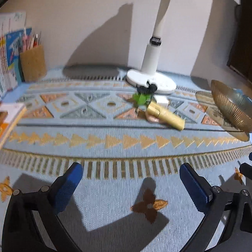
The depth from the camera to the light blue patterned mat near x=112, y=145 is seventeen centimetres.
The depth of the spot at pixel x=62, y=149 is fifteen centimetres.
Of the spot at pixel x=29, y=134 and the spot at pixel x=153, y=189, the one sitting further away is the spot at pixel x=29, y=134.
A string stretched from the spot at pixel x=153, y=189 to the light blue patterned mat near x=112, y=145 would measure eight centimetres.
